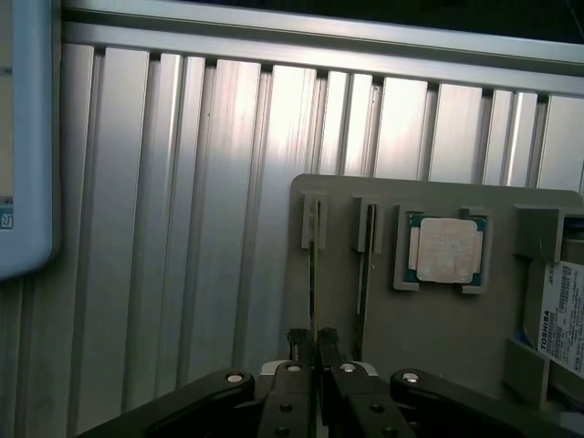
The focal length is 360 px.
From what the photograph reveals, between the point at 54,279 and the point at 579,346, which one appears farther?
the point at 54,279

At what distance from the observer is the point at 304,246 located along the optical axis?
24.8 cm

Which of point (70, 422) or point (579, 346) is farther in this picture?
point (70, 422)

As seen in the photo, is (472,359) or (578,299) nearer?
(578,299)

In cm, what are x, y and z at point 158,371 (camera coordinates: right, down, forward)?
(-9.8, 10.9, 26.3)

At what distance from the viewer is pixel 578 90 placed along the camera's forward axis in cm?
25.7

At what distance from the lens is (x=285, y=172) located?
25.8 centimetres

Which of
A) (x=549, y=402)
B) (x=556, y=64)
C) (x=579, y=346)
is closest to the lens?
(x=579, y=346)

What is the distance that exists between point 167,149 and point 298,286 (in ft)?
0.447

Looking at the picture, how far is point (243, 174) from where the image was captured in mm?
258

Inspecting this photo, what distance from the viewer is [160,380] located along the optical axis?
26.3 centimetres

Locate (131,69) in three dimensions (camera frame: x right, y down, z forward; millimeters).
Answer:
(-113, -110, 254)

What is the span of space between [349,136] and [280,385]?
0.650 feet

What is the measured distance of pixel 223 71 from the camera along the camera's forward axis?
0.255m

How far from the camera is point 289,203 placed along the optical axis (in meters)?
0.259

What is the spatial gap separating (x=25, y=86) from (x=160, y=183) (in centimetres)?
9.9

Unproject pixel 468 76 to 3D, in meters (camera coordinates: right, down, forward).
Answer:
(0.128, -0.106, 0.256)

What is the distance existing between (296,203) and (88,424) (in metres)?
0.225

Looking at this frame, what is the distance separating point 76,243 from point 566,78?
14.75 inches

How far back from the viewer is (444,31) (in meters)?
0.253

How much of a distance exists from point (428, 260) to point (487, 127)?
10.9 cm

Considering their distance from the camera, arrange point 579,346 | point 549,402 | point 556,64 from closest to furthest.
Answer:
point 579,346
point 549,402
point 556,64

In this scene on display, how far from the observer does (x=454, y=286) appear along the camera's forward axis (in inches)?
10.00
